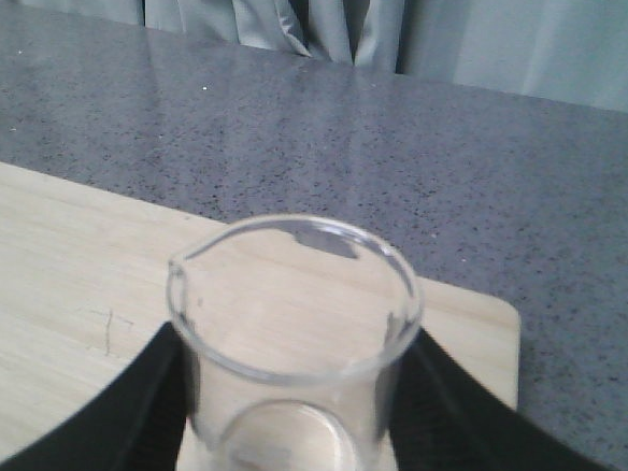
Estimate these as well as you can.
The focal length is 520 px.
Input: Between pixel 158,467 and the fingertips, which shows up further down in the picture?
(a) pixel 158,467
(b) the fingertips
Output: (a)
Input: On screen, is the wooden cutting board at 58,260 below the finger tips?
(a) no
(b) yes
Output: (a)
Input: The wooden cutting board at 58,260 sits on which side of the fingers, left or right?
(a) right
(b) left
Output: (b)
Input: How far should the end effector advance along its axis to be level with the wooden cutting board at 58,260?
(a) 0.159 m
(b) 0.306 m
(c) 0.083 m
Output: (c)
